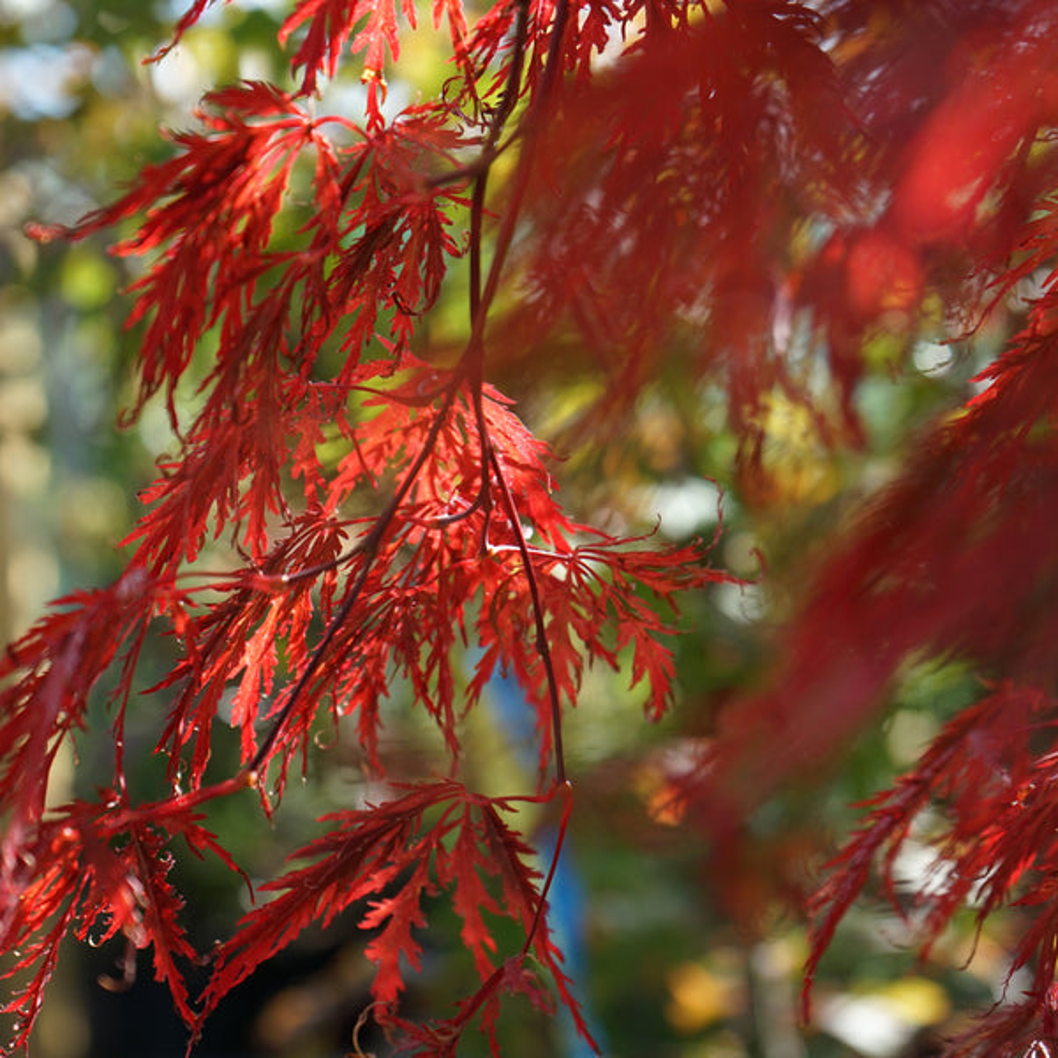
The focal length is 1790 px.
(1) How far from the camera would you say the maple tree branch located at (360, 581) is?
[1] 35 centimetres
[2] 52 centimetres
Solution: [2] 52 centimetres
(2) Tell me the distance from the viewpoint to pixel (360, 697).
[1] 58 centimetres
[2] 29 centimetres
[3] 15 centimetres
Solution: [1] 58 centimetres
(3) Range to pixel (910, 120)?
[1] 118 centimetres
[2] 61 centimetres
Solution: [2] 61 centimetres
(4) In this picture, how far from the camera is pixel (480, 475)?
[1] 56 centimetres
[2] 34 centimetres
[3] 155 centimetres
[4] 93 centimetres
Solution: [1] 56 centimetres
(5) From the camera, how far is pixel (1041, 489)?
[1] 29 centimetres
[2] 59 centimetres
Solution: [2] 59 centimetres
